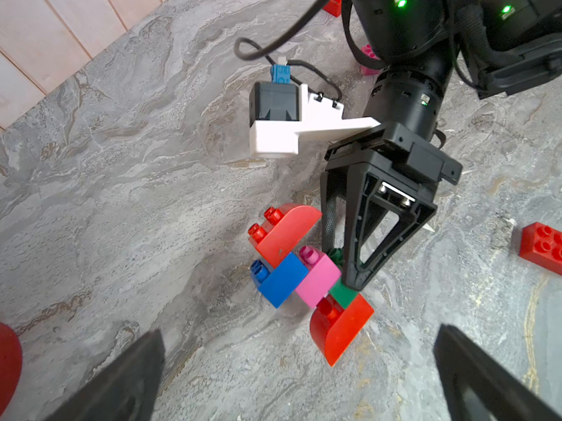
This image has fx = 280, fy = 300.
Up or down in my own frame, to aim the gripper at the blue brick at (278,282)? Move the gripper down.
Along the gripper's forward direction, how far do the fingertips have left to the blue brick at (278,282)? Close to 0.067 metres.
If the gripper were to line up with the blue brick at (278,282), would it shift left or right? Hmm, left.
